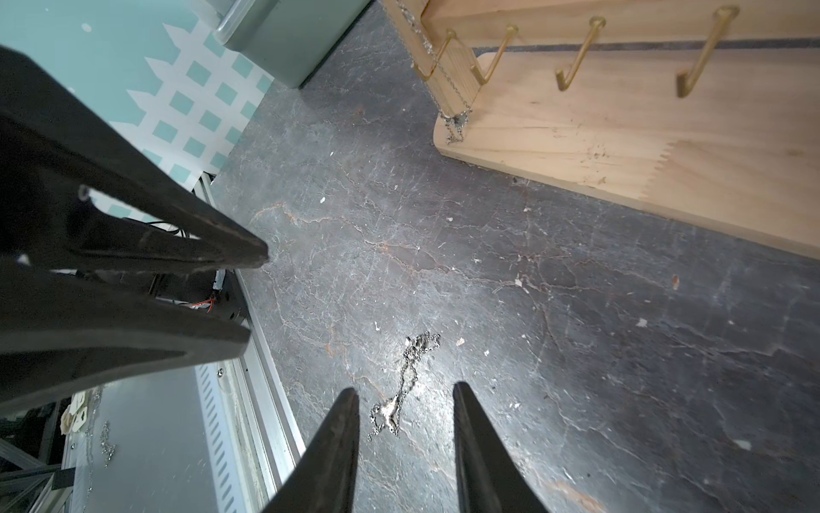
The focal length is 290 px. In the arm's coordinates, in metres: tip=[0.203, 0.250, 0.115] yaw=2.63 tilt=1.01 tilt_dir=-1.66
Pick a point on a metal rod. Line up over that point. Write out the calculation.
Metal rod: at (596, 22)
Where the gripper would land: (498, 401)
Error right in the picture ~ 0.086 m
Error up in the picture ~ 0.141 m
Picture right, in the arm's axes = (cos(yaw), sin(yaw)) = (cos(2.63), sin(2.63)) = (-0.872, 0.490)
Picture up, in the arm's axes = (-sin(yaw), cos(yaw)) = (-0.490, -0.872)
Move = error right * picture right + error up * picture up = 0.086 * (-0.872, 0.490) + 0.141 * (-0.490, -0.872) = (-0.144, -0.081) m
Target = tip + move = (0.203, 0.250) + (-0.144, -0.081) = (0.059, 0.169) m
Length of the move = sqrt((-0.144)**2 + (-0.081)**2) = 0.165 m
Lined up before the move (within 0.02 m)? 0.165 >= 0.02, so no
